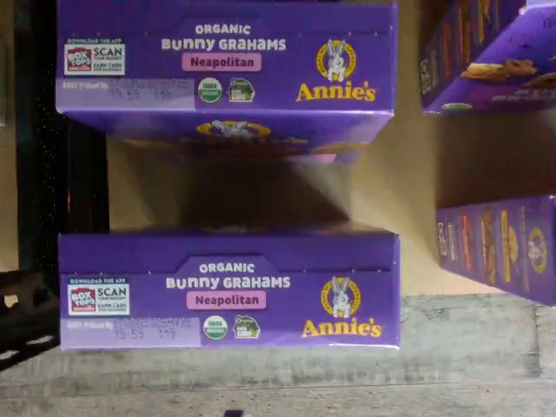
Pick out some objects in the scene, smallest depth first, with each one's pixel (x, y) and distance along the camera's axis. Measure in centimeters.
- purple cracker box: [118, 290], 20.9 cm
- purple cracker box: [228, 79], 20.9 cm
- purple cracker box: [508, 245], 25.4 cm
- purple cracker box: [483, 55], 26.6 cm
- black perforated metal bracket: [62, 162], 36.0 cm

